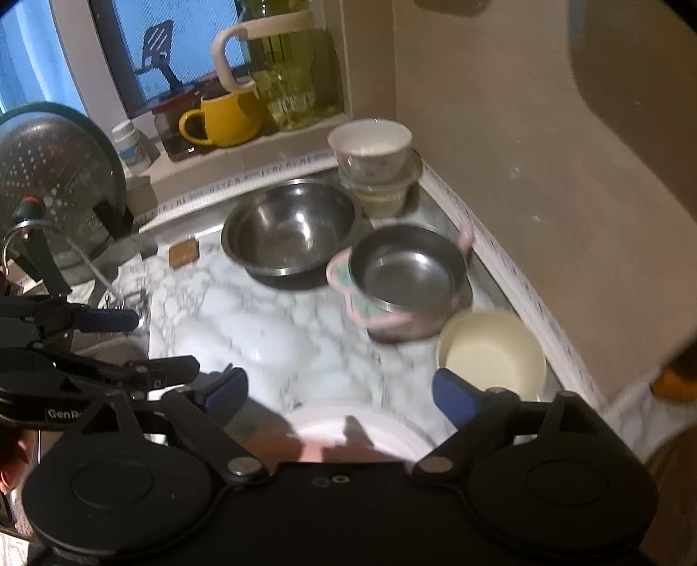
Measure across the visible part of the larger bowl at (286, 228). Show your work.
Real span: about 18.1 cm
Opposite edges: (222, 242), (359, 214)
Span in the image = sqrt((359 - 222)^2 + (242 - 214)^2) = 140 px
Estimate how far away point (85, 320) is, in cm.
17.1
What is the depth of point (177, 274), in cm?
44.2
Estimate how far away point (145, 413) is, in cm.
7.1
